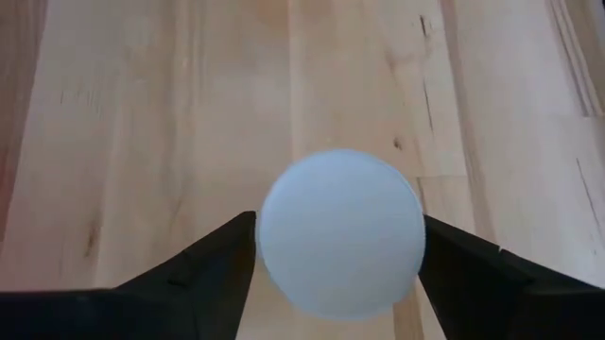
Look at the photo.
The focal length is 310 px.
| gripper opening for the white cap | 45 mm |
| sensor-to-white cap distance | 81 mm |
